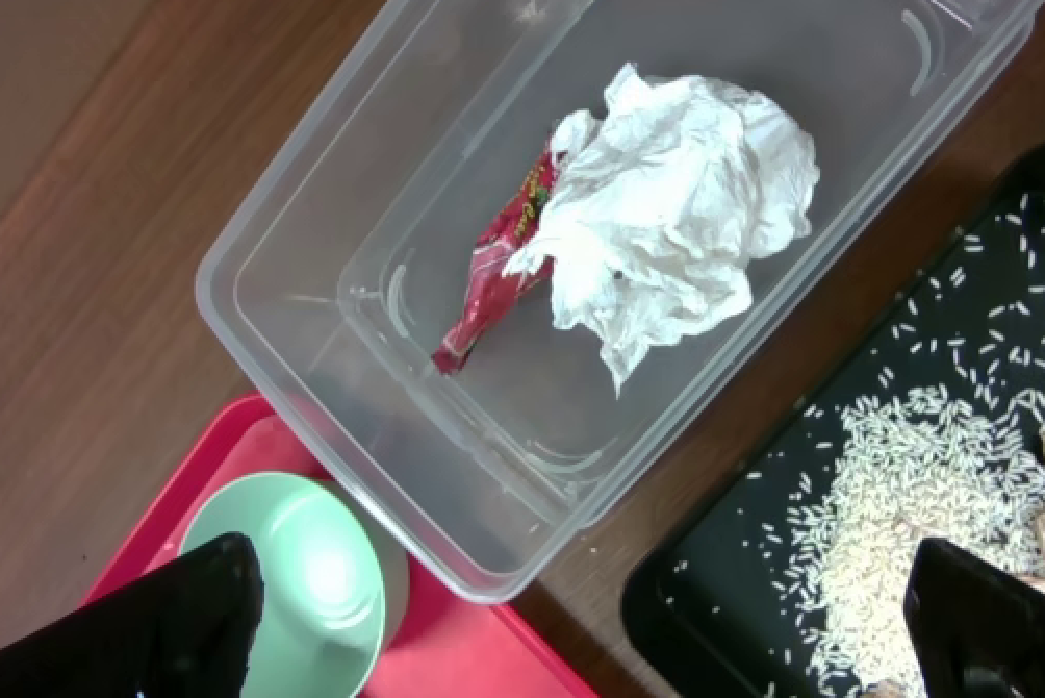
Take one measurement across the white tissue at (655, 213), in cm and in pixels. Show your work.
Actual size ≈ 13.1 cm
Endpoints: (554, 312), (770, 103)
Size in the image = √((770 - 554)² + (312 - 103)²) = 301 px
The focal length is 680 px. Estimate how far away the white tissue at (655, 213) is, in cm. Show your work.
Distance = focal length × actual size / size in the image = 680 × 13.1 / 301 = 29.6 cm
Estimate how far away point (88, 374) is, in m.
0.420
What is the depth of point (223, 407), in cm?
39.2
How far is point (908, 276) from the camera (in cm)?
30.2
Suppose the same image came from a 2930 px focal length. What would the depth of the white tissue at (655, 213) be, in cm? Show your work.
Distance = focal length × actual size / size in the image = 2930 × 13.1 / 301 = 127.5 cm
